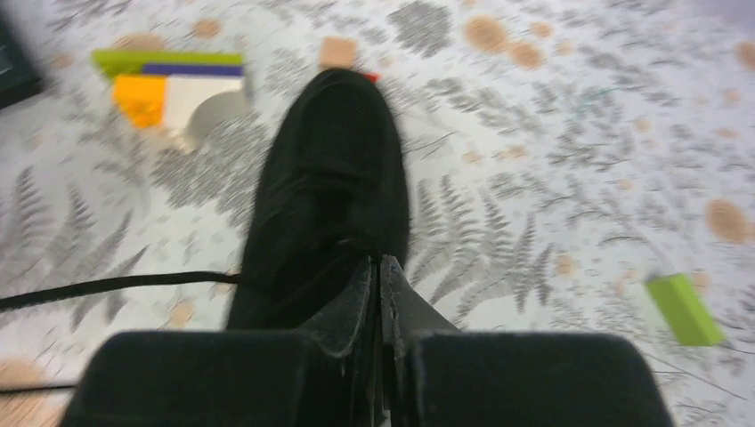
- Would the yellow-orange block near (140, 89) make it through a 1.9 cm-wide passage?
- No
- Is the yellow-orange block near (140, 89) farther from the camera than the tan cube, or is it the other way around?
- The tan cube
